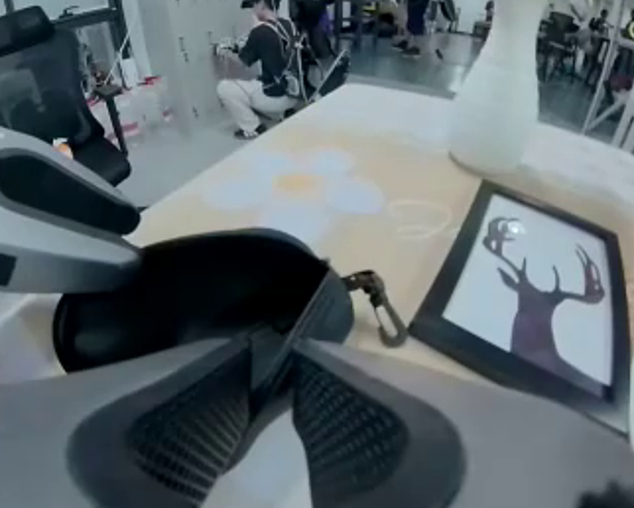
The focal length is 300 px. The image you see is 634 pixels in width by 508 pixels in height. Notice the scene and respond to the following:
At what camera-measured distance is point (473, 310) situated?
19.0 centimetres

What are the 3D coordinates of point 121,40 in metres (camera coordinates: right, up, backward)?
(-1.620, 1.737, -1.729)

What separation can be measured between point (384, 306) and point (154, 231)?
20.1 centimetres

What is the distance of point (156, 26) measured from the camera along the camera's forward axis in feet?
5.014

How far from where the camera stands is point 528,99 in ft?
0.828

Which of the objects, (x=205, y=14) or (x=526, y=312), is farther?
(x=205, y=14)

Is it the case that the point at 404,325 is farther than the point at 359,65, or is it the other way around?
the point at 359,65

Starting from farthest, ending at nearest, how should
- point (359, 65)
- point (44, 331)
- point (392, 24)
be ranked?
1. point (392, 24)
2. point (359, 65)
3. point (44, 331)

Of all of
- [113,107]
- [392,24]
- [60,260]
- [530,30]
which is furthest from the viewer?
[392,24]

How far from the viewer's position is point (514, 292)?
0.200 m

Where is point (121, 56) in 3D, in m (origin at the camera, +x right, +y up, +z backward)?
(-1.599, 1.583, -1.758)

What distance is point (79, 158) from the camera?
0.996 meters

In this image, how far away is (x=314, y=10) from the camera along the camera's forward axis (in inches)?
100.80

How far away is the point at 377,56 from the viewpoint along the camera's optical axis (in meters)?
3.174

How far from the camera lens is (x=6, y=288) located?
0.089m

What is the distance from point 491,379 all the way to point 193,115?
241.3 centimetres

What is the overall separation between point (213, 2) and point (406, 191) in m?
2.370

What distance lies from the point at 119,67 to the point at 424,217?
106.23 inches

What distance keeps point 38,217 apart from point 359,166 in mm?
301

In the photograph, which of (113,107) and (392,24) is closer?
(113,107)

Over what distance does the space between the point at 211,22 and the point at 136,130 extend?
1.042 m

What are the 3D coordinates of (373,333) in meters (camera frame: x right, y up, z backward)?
(0.035, -0.050, -0.189)

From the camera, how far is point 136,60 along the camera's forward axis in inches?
71.86
